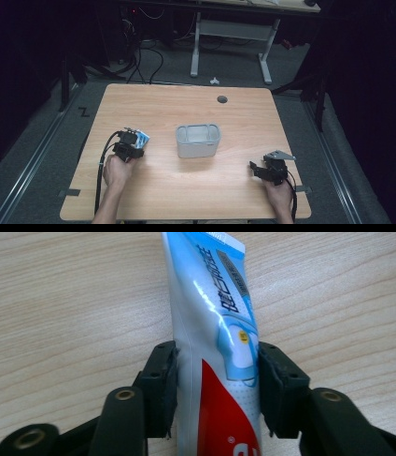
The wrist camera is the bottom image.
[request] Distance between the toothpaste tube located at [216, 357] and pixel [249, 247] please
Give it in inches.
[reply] 3.3
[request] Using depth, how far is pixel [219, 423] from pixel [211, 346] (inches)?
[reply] 1.2
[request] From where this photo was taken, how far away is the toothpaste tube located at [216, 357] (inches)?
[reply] 3.5
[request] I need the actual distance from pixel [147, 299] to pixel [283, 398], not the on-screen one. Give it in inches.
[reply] 3.8
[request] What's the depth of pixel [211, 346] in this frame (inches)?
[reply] 3.2
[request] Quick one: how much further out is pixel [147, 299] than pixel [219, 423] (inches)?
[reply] 2.0
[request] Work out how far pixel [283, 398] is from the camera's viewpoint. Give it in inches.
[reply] 2.7
